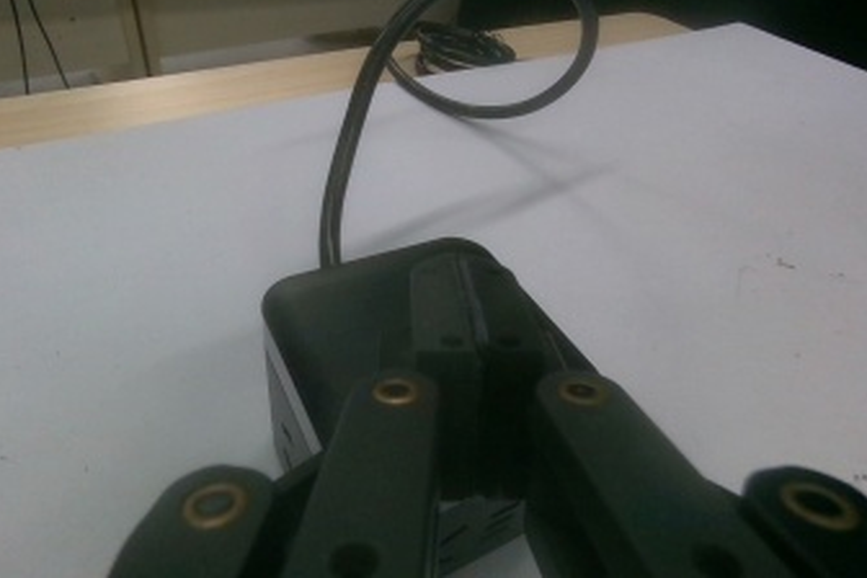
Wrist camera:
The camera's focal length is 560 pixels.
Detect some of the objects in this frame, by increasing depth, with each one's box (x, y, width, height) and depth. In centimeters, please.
- black power strip cube: [263, 240, 333, 333], 11.3 cm
- coiled black cable: [413, 21, 103, 54], 40.1 cm

